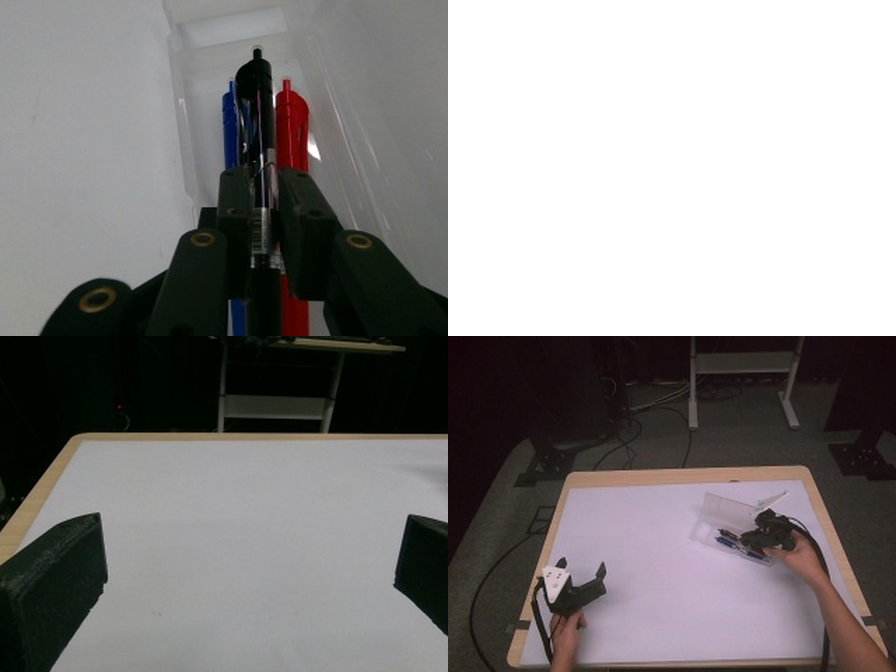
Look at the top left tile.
Q: If you measured from the camera, would the point at (x=54, y=172) or the point at (x=234, y=253) be closer?
A: the point at (x=234, y=253)
Q: Camera-to-point at (x=328, y=114) range?
A: 156 mm
Q: From the camera's viewpoint, is the point at (x=292, y=91) closer in than the point at (x=312, y=232)? Write 1 for yes and 0 for no.
A: 0
